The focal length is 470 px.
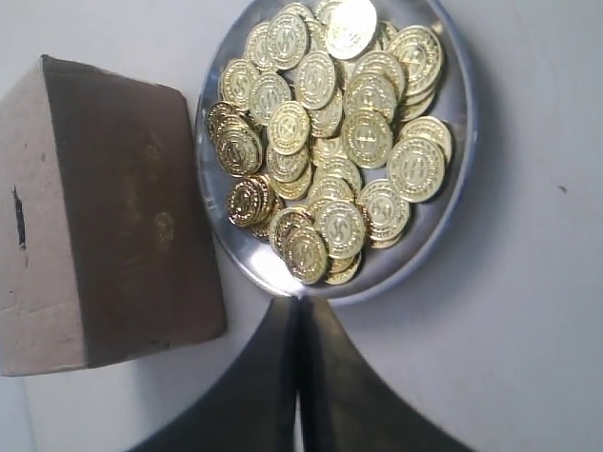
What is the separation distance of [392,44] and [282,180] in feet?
0.35

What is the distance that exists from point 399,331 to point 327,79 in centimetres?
15.1

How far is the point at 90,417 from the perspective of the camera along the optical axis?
484 millimetres

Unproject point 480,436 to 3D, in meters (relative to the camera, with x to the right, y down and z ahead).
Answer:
(0.088, 0.103, 0.238)

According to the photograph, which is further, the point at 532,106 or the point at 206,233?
the point at 206,233

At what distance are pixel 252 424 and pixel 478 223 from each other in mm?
194

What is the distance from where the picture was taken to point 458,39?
22.2 cm

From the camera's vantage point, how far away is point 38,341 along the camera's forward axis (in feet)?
1.00

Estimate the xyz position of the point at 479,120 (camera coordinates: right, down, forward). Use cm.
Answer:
(8.8, -5.2, 23.0)

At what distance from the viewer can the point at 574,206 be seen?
20.7 centimetres

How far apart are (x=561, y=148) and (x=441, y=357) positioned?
0.386 ft

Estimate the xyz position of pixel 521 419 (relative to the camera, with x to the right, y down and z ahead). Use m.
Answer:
(0.103, 0.090, 0.226)

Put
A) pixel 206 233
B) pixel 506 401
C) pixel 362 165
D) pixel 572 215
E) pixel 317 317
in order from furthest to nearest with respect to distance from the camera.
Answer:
pixel 206 233 → pixel 362 165 → pixel 506 401 → pixel 572 215 → pixel 317 317

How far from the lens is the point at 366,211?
265mm

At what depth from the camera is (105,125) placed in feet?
1.01

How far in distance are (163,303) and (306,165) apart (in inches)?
5.11

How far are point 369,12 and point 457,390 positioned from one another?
0.674 ft

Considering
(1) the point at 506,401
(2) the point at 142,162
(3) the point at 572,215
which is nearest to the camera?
(3) the point at 572,215

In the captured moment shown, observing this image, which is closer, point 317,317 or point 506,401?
point 317,317

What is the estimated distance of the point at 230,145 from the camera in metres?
0.33

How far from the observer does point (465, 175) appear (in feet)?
0.74

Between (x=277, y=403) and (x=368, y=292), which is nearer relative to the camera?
(x=277, y=403)

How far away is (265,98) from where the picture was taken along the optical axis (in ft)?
1.01
